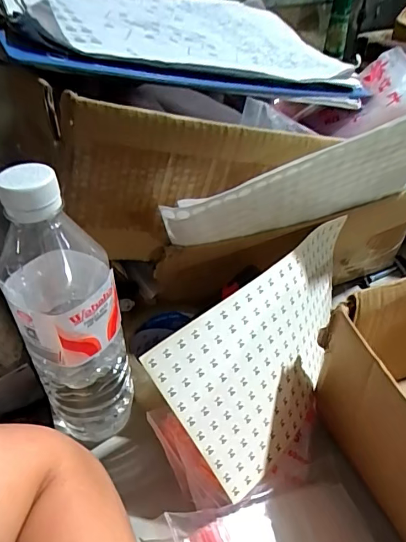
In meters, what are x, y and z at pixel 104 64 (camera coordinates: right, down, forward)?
(-0.068, -0.140, 0.324)

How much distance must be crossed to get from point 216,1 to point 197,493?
0.540 metres

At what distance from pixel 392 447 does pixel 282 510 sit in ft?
0.287

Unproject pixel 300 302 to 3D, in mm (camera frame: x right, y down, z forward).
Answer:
(78, 26, 357)

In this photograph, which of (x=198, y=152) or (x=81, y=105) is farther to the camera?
(x=198, y=152)

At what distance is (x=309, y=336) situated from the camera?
0.366 meters

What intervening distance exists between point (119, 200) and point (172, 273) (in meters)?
0.084

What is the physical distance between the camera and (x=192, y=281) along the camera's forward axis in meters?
0.394

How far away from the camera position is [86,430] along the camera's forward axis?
0.346m

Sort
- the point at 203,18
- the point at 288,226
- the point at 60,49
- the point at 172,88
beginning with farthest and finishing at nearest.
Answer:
the point at 203,18 → the point at 288,226 → the point at 172,88 → the point at 60,49

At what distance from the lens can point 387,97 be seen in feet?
1.334

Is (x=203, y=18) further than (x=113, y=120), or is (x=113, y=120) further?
(x=203, y=18)

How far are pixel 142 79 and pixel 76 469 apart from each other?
0.273 m

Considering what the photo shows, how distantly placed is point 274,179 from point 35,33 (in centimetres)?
18.3

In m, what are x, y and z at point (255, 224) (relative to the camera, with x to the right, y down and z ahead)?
(0.042, -0.036, 0.371)

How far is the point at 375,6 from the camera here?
2.020ft

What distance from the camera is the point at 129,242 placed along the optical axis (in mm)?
358

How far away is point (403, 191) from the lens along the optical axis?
0.441 m

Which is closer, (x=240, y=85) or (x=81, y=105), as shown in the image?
(x=81, y=105)

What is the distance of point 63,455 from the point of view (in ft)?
0.871

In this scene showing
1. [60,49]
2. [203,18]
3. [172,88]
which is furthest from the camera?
[203,18]

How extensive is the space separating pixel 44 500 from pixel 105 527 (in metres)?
0.039

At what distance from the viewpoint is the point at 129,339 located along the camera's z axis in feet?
1.241
